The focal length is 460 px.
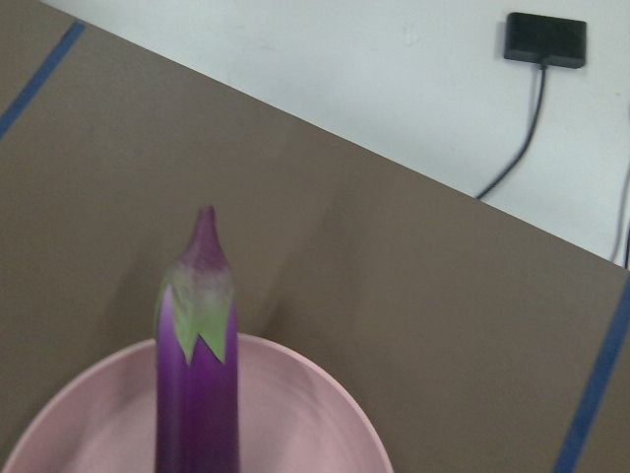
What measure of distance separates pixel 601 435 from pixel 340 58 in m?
0.333

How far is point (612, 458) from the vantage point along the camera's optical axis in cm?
24.3

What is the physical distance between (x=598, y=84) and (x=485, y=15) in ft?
0.371

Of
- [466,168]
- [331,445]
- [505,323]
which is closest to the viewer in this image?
[331,445]

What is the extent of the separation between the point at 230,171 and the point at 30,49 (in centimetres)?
16.8

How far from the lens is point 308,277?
270mm

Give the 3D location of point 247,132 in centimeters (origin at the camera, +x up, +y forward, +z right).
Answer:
(6.8, 29.2, -4.3)

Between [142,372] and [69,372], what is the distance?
5.6 cm

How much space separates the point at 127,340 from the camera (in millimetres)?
263

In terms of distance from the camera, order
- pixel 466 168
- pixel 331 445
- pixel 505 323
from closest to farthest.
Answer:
pixel 331 445 → pixel 505 323 → pixel 466 168

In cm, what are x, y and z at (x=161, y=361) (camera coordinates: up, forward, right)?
(-5.2, 19.4, -6.5)

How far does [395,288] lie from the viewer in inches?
10.51

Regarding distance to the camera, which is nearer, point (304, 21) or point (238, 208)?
point (238, 208)

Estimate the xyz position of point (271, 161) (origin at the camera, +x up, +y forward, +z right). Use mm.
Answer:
(49, 287, -28)

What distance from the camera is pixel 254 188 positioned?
0.930 ft

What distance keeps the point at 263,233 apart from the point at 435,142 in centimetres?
18.2

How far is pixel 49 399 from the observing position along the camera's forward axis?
0.257m

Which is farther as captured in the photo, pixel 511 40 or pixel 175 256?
pixel 511 40

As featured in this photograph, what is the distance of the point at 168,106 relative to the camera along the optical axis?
0.298 m

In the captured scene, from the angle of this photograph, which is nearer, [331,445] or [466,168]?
[331,445]

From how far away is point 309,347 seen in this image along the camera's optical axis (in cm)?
26.0

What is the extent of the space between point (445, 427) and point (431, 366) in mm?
33

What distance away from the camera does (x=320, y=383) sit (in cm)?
23.3
